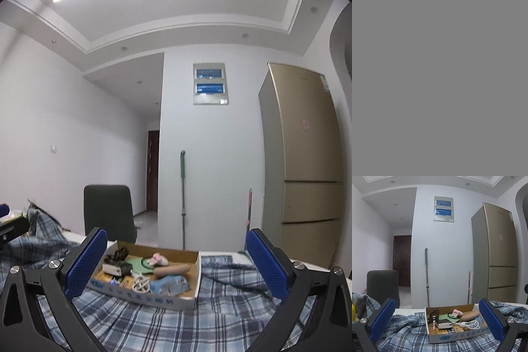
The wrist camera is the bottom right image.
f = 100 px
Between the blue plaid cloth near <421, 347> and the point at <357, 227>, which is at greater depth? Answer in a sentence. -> Between the blue plaid cloth near <421, 347> and the point at <357, 227>, the more distant from the lens is the point at <357, 227>.
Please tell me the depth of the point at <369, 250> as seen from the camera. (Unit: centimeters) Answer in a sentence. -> In camera coordinates, the point at <369, 250> has a depth of 210.5 cm.
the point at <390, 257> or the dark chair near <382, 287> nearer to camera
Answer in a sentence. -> Measured from the camera, the closer of the point at <390, 257> and the dark chair near <382, 287> is the dark chair near <382, 287>.
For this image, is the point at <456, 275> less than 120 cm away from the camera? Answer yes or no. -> no
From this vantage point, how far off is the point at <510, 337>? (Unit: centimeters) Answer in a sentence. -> In this image, the depth of the point at <510, 337> is roughly 4.3 cm.
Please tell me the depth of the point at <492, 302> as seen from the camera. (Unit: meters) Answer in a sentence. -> Seen from the camera, the point at <492, 302> lies at a depth of 0.534 m.
